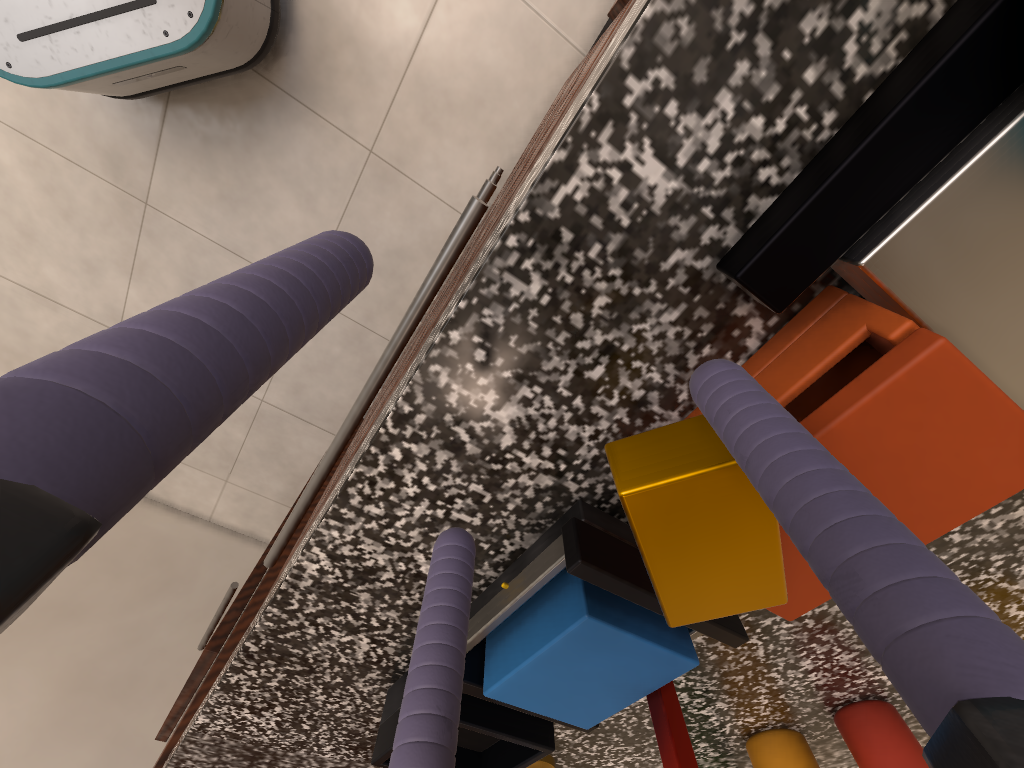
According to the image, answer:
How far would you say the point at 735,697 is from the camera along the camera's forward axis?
0.395 m

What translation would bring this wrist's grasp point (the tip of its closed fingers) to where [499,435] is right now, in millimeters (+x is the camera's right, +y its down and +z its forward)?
(-6, 23, 100)

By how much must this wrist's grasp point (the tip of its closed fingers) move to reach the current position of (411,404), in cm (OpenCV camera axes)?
(-5.5, 0.4, 8.9)

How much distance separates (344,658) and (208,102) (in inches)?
46.14

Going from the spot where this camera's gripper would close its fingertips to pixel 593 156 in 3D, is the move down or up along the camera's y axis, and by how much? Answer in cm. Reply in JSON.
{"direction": "up", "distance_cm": 10.1}

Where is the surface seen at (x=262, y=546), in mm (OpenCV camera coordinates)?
(-996, 649, 1649)

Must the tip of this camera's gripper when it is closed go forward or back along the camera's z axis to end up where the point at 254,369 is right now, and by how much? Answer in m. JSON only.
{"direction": "back", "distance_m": 0.081}

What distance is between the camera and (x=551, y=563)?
248mm

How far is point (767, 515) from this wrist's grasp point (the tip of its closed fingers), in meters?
0.096

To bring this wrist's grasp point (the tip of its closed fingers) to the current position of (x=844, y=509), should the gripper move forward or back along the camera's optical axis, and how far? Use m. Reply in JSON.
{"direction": "back", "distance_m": 0.067}

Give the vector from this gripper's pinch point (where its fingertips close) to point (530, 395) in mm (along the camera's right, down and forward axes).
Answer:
(12, -1, 86)

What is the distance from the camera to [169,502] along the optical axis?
1556 millimetres

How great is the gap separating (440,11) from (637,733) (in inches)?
48.80

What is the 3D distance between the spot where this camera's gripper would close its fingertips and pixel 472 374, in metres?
0.083

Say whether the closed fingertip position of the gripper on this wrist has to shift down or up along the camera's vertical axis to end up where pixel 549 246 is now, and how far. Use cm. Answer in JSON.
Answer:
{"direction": "up", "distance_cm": 7.0}

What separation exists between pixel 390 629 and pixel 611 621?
0.200 meters

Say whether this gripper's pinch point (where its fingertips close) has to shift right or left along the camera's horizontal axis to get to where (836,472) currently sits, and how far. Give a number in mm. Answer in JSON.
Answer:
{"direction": "right", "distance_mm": 65}

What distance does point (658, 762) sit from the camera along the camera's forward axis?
47.1 cm

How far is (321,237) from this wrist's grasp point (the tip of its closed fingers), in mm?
74

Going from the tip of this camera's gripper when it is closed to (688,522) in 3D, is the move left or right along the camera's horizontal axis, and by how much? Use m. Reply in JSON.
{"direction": "right", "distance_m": 0.063}
